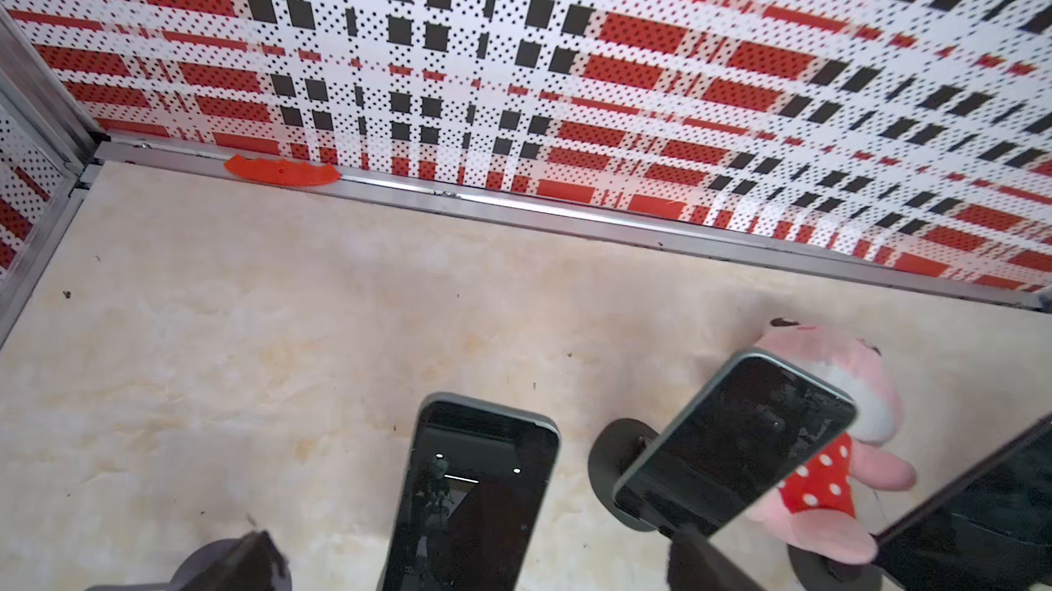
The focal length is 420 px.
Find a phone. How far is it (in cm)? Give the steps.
Position in the image: (484, 449)
Edges: (396, 516), (527, 546)
Apparent size = √((527 - 396)² + (546 - 516)²) = 134 px
True size ≈ 7.0 cm
Distance from the camera = focal length · true size / apparent size = 420 · 7.0 / 134 = 21.9 cm
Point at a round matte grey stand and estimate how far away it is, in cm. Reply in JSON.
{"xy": [624, 439], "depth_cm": 37.5}
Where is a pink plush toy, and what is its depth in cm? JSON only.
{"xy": [806, 511], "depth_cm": 31.5}
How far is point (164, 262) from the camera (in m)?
0.377
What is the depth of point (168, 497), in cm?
30.7
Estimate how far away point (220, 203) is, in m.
0.410
